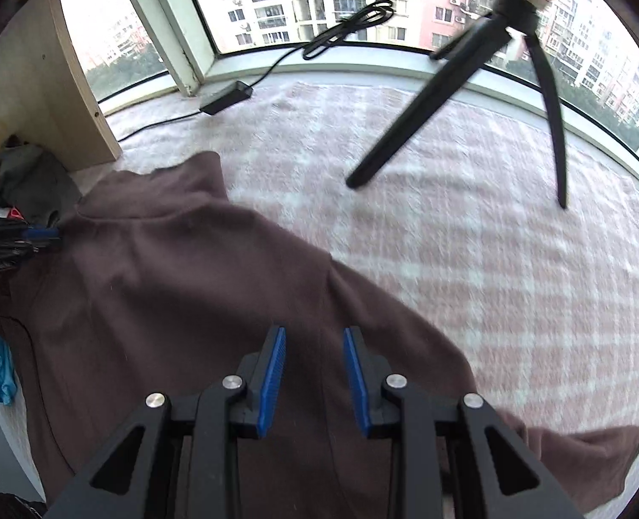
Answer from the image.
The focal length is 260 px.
Input: What's the depth to the point at 184,73?
Output: Roughly 262 millimetres from the viewpoint.
Input: Report the depth value at the pink-and-white checked blanket near 462,253.
Output: That's 164 millimetres.
Input: Estimate the true distance between the pink-and-white checked blanket near 462,253 and the brown garment near 178,287.
Output: I get 197 millimetres.
Input: Compute the depth of the black power adapter near 226,97 in camera coordinates.
Output: Depth: 219 millimetres.
Input: From the camera, how far is the brown garment near 178,287?
Output: Its depth is about 156 millimetres.
Input: Compute the depth of the black tripod near 419,114 in camera coordinates.
Output: It's about 137 millimetres away.
Input: Depth reading at the point at 288,169?
Output: The camera is 206 millimetres from the point at 288,169.
Input: Give an estimate of the distance between the black tripod near 419,114 and the black power adapter near 226,97.
Output: Roughly 195 millimetres.
